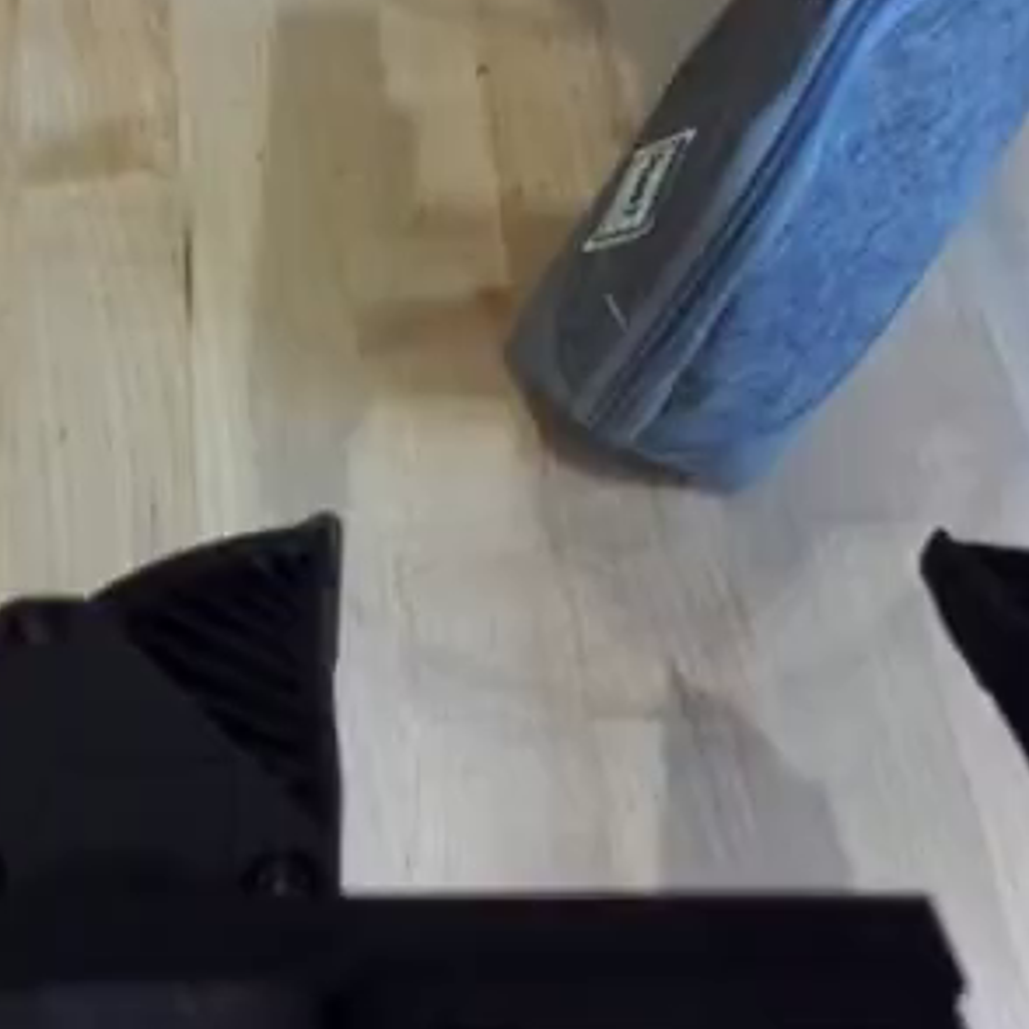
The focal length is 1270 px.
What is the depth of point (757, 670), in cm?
31.7
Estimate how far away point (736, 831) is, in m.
0.302
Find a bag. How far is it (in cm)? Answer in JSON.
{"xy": [838, 169], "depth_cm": 27.4}
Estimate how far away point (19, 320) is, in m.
0.339
